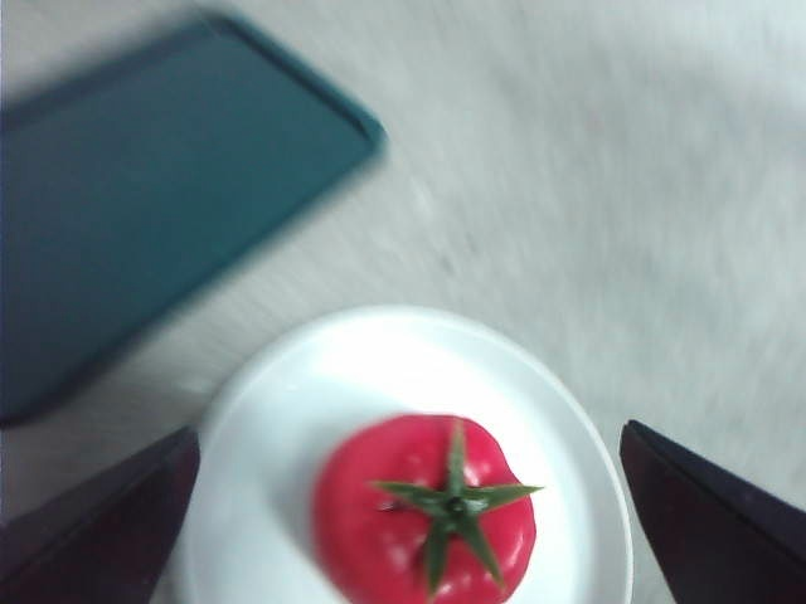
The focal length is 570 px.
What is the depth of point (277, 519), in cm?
24.1
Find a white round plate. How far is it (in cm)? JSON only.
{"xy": [362, 365], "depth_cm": 28.4}
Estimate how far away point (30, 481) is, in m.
0.234
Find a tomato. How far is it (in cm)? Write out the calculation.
Location: (423, 515)
Endpoints: (312, 509), (532, 509)
Span in the image = 532 - 312 = 220 px
Actual span ≈ 8.0 cm
Distance from the camera = focal length × actual span / span in the image = 570 × 8.0 / 220 = 20.7 cm
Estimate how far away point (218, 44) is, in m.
0.388
